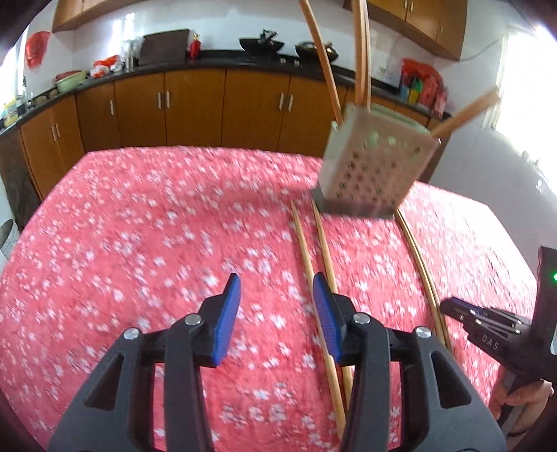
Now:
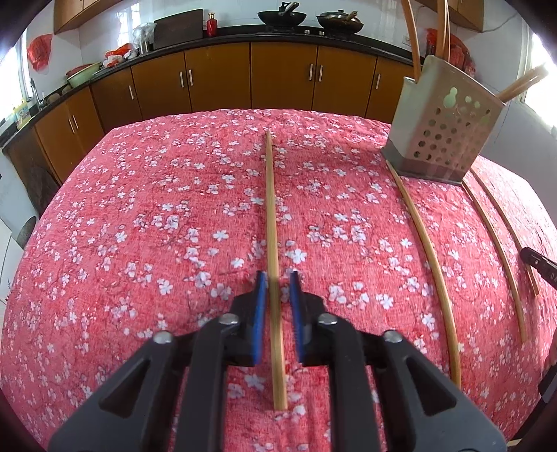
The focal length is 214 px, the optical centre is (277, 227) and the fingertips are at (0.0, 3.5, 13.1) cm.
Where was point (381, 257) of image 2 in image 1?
[281, 286]
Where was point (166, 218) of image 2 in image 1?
[123, 244]
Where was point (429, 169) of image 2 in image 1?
[353, 207]
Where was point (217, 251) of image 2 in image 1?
[155, 273]
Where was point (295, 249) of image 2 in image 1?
[211, 275]
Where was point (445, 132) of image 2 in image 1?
[367, 173]
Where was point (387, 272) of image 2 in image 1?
[284, 298]
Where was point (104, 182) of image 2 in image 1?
[79, 206]
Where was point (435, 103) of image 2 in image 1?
[354, 148]
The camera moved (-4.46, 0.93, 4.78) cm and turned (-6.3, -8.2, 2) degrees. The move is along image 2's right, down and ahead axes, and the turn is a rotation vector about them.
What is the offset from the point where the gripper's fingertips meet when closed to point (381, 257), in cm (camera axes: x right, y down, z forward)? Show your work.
Match in image 1: (281, 286)
Lens distortion: too large to triangulate
Depth ≈ 14.4 cm
Right of the camera ≈ 7.6 cm
Down from the camera ≈ 2.3 cm
From the fingertips = (right, down, depth) - fingertips = (7.6, 2.3, 14.4) - (0.0, 3.5, 13.1) = (7.6, -1.2, 1.3) cm
Would the fingertips close on that exact spot? no
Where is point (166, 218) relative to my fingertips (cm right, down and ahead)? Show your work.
Match in image 1: (123, 244)
Lens distortion: too large to triangulate
Depth ≈ 15.9 cm
Right of the camera ≈ -9.1 cm
Down from the camera ≈ -0.7 cm
From the fingertips = (right, down, depth) - fingertips = (-9.1, -0.7, 15.9) - (0.0, 3.5, 13.1) = (-9.1, -4.2, 2.8) cm
Would the fingertips close on that exact spot? no
